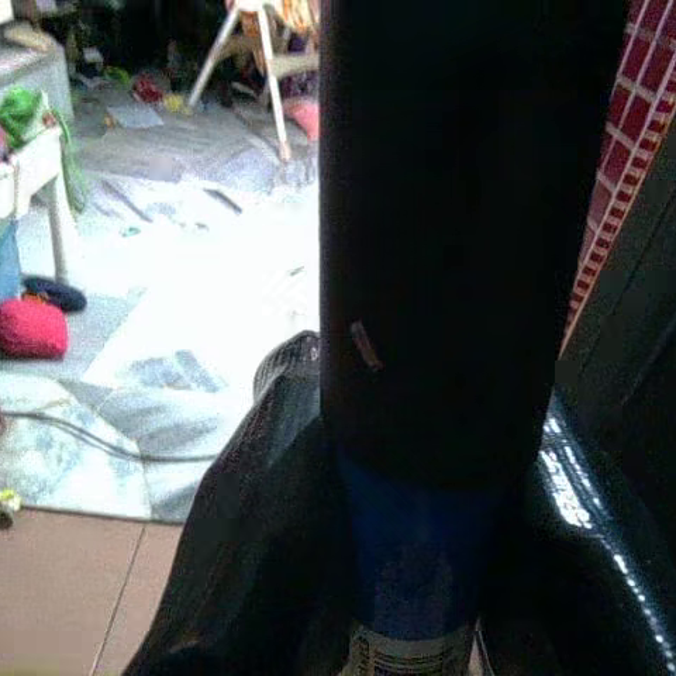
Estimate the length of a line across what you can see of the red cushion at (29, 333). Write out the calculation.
Physical size ≈ 12.3 cm
Edge pixels: (29, 300), (29, 357)
Size in the image = 357 − 300 = 57 px
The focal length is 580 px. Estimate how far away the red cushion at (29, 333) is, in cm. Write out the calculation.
Distance from the camera = focal length × physical size ÷ size in the image = 580 × 12.3 ÷ 57 = 125.2 cm
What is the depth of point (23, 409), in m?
1.115
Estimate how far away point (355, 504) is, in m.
0.062
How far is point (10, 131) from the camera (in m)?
1.109
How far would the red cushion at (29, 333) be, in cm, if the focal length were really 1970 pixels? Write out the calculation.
Distance from the camera = focal length × physical size ÷ size in the image = 1970 × 12.3 ÷ 57 = 425.1 cm
